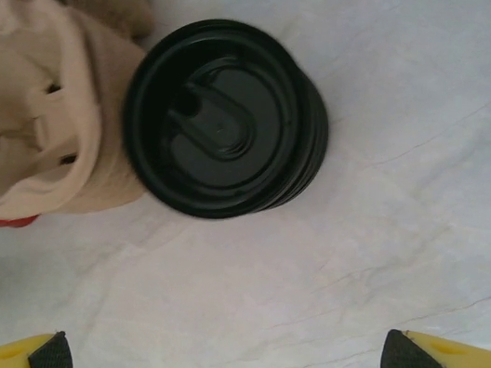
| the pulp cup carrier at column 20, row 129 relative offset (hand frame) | left by 13 cm, then up by 2 cm, then forward by 16 cm |
